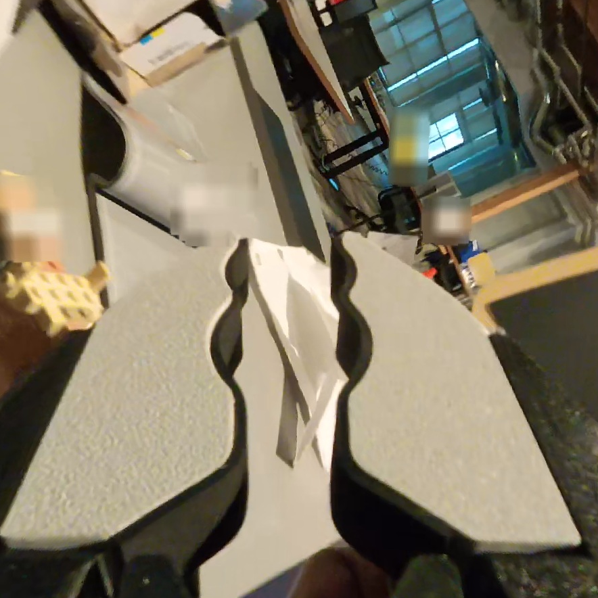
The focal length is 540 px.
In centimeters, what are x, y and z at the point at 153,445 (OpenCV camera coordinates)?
(-2.0, 1.9, 7.4)

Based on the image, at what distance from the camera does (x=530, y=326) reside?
0.615 meters

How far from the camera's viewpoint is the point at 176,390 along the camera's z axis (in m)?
0.083

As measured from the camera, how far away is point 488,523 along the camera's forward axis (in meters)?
0.067

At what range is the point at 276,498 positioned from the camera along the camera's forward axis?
0.352 meters

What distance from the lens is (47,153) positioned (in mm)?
280

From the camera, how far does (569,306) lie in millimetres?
616

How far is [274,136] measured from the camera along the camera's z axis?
732mm

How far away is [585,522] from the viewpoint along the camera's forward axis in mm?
67

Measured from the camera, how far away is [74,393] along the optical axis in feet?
0.268
